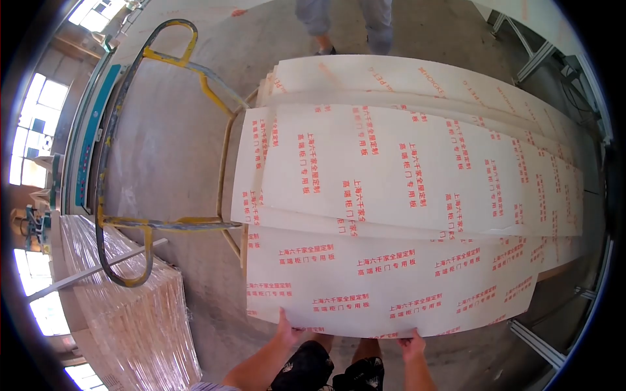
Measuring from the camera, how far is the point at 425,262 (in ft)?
1.66

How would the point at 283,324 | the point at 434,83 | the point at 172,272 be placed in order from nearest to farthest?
the point at 283,324
the point at 434,83
the point at 172,272

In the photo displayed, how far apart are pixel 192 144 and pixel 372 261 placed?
1.31 metres

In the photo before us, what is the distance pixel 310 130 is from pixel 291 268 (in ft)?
1.40

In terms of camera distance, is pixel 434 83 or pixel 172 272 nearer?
pixel 434 83

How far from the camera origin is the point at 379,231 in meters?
0.52

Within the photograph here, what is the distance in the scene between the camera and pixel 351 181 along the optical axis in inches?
20.93

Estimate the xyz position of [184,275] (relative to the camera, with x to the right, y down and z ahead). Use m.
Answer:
(-0.963, 0.637, 1.153)

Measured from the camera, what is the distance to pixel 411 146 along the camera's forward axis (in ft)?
1.65

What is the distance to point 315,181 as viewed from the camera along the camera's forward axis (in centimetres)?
55.2

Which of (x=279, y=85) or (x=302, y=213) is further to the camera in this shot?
(x=279, y=85)

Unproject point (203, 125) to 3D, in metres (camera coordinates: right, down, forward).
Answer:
(-0.764, -0.443, 1.186)

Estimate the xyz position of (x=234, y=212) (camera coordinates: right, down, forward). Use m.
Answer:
(-0.264, 0.077, 0.624)

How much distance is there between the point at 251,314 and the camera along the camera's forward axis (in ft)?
2.01

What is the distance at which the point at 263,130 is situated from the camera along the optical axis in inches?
24.93

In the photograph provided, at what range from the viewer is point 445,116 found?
491mm

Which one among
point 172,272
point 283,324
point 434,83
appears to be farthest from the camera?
point 172,272

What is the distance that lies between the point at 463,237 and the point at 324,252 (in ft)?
1.44

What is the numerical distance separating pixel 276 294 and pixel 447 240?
0.57 meters

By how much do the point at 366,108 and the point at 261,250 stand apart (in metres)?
0.56

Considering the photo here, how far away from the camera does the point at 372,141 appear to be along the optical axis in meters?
0.53

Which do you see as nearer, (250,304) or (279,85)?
(250,304)

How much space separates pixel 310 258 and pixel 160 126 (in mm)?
1599
